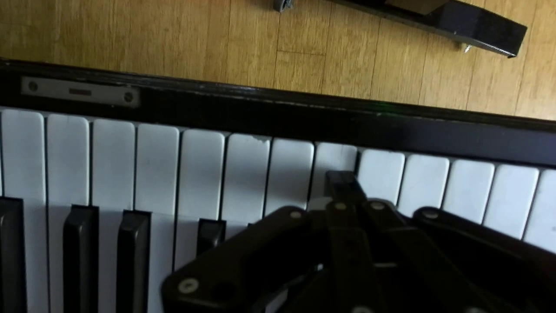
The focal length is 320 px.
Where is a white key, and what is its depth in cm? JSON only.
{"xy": [514, 183], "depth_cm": 16.8}
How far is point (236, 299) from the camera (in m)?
0.087
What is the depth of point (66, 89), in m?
0.183
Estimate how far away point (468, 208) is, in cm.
17.1
